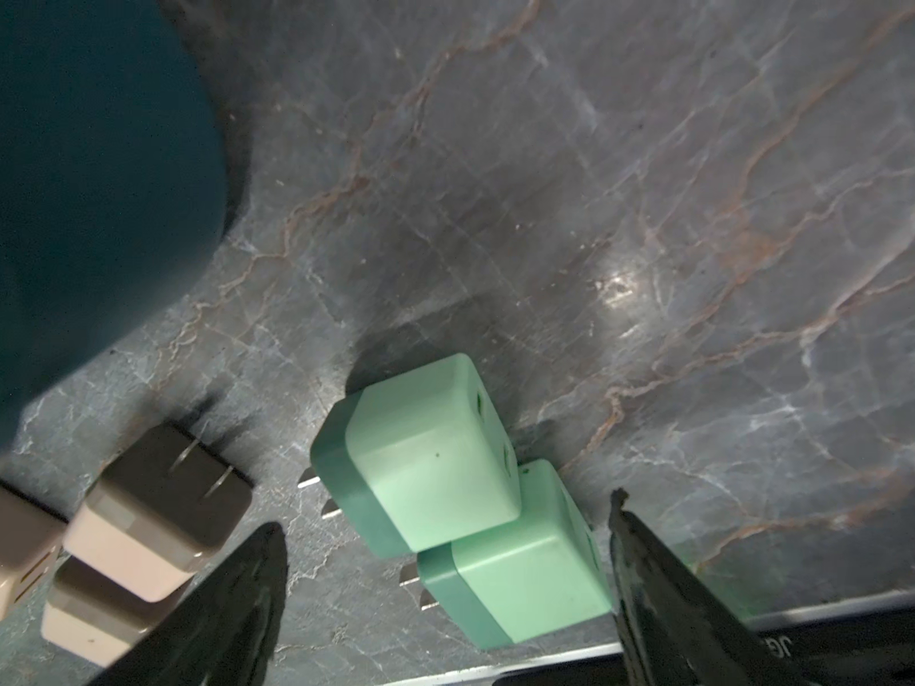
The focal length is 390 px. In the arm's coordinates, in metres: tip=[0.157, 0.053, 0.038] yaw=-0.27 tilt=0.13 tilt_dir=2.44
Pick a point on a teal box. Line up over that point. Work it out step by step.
Teal box: pixel (516, 582)
Where the gripper would land: (450, 531)
Gap right in the picture ≈ 0.018 m
Gap up in the picture ≈ -0.017 m
Picture right, in the arm's axes = (cos(yaw), sin(yaw)) = (cos(-0.27), sin(-0.27)) = (0.964, -0.267)
Picture up, in the arm's axes = (-sin(yaw), cos(yaw)) = (0.267, 0.964)
Move = gap right · picture right + gap up · picture up = 0.018 · (0.964, -0.267) + (-0.017) · (0.267, 0.964) = (0.013, -0.021) m
Target = tip + move = (0.157, 0.053) + (0.013, -0.021) = (0.170, 0.032) m
Length of the move = √(0.013² + (-0.021)²) = 0.025 m
Already lined up (within 0.02 m)? 0.025 ≥ 0.02, so no
